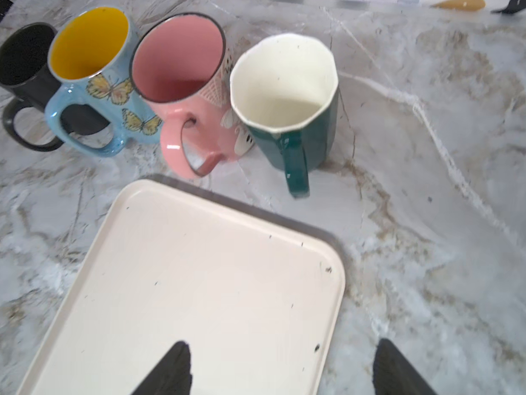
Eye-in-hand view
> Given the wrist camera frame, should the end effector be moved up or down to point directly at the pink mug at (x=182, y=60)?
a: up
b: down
a
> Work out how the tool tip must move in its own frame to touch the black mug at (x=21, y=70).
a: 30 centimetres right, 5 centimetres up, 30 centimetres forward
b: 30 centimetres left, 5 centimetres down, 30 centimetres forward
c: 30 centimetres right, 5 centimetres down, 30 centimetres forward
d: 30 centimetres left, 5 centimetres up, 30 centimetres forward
d
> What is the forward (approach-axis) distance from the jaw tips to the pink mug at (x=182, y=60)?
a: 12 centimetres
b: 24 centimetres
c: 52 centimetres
b
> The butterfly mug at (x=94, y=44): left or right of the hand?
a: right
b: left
b
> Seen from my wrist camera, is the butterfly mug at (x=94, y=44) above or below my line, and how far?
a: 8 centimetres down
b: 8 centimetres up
b
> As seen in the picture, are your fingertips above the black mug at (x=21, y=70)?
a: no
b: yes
a
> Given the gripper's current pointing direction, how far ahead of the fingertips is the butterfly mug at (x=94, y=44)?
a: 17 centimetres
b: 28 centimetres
b
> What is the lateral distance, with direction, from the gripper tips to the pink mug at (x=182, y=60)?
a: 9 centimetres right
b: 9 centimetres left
b
